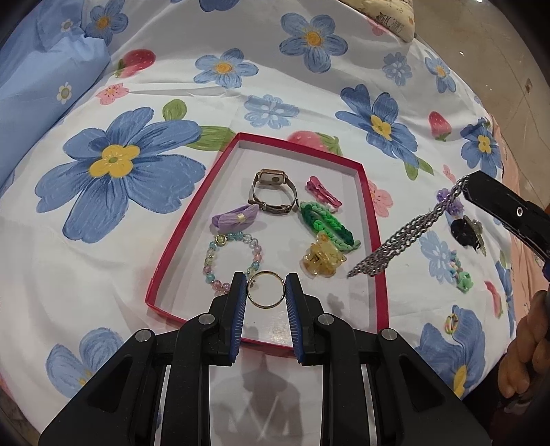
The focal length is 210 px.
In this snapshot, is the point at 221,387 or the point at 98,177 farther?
the point at 98,177

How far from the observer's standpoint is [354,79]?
0.422 m

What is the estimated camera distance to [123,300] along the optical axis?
150mm

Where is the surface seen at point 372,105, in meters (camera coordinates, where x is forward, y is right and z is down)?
(0.473, 0.303, -0.339)

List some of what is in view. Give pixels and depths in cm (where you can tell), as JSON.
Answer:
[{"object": "silver chain", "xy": [402, 236]}, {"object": "red-rimmed tray", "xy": [365, 193], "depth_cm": 27.9}, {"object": "black scrunchie", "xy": [464, 231]}, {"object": "pink clip", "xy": [323, 190], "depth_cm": 28.3}, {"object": "small coloured ring", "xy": [450, 322]}, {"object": "purple pompom tie", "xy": [453, 202]}]

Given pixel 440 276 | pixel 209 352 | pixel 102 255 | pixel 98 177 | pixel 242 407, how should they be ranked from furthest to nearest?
pixel 440 276 > pixel 98 177 > pixel 102 255 > pixel 242 407 > pixel 209 352

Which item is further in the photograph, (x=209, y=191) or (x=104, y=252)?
(x=209, y=191)

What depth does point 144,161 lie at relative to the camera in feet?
0.837

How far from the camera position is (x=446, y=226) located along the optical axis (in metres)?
0.321

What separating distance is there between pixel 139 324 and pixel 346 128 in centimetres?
48.6

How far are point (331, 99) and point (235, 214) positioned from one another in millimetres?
430

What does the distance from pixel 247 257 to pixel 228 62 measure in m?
0.446

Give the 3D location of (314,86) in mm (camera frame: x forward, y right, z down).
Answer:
(437, 123, -347)

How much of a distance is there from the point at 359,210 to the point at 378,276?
11.5 centimetres

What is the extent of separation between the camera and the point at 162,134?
0.291 meters

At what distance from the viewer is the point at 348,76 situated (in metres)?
0.418

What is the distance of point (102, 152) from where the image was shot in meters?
0.245

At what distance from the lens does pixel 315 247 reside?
0.207 meters
